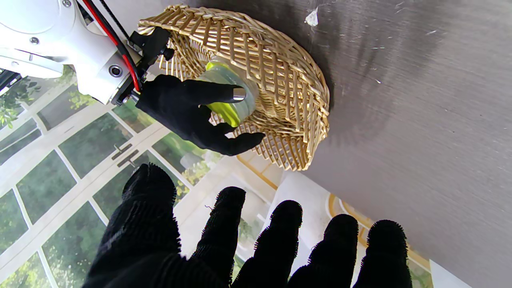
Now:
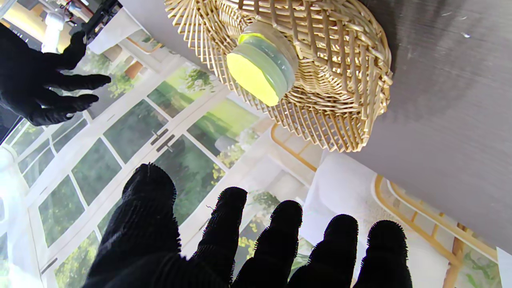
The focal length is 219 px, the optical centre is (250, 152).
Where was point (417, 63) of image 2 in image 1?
[348, 99]
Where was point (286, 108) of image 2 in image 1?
[249, 129]
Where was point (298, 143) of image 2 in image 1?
[261, 163]
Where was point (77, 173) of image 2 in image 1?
[23, 187]
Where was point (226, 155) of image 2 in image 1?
[191, 172]
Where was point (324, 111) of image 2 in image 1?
[281, 134]
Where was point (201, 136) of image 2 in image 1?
[166, 152]
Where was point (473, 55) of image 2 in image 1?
[385, 96]
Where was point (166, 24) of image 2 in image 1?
hidden
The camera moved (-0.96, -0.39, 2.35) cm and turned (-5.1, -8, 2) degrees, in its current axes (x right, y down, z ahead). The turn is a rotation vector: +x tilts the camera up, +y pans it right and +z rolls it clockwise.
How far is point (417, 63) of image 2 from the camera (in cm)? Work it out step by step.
In image 1: (348, 99)
Lens distortion: small
Without the rotation = (348, 99) rotated by (5.1, 8, -2) degrees = (388, 68)
Shift in x = 388 - 417 = -29 px
Pixels from centre = 388 - 250 = 138 px
Depth = (focal length × move right - pixels from centre × move ahead) / shift = (219 × (-0.96) - 138 × 2.35) / (-29) = (-210.24 - 324.3) / (-29) = -534.54 / (-29) = 18.4 cm
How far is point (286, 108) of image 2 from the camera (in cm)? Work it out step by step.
In image 1: (249, 129)
Lens distortion: small
Without the rotation = (249, 129) rotated by (5.1, 8, -2) degrees = (279, 108)
Shift in x = 279 - 286 = -7 px, too small to triangulate
Depth ≈ 33.6 cm
